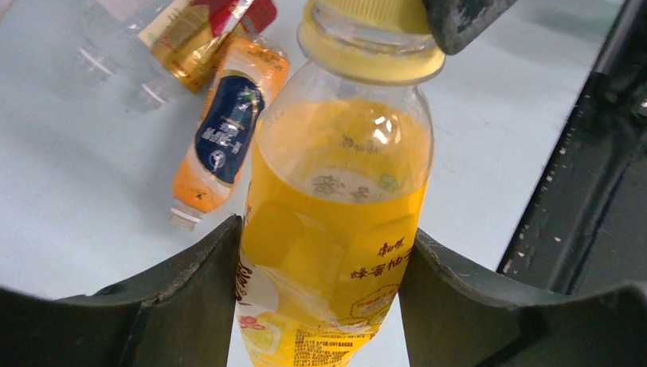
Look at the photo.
**Question:** depth from camera for the orange-yellow bottle at (x=334, y=230)
**Answer:** 97 millimeters

**Question:** More than 200 millimeters between the camera and point (x=556, y=200)? Yes or no?
**Answer:** Yes

**Question:** point (x=609, y=261) vs point (x=441, y=304), which is further away
**Answer:** Point (x=609, y=261)

**Question:** How far is point (x=484, y=104) from me, looking through this camera?
**Answer:** 369 millimeters

**Question:** How far does the camera sit from point (x=547, y=121)?
**Answer:** 357 millimeters

**Question:** How far into the scene is point (x=625, y=106), counting from the camera?
**Answer:** 343 millimeters

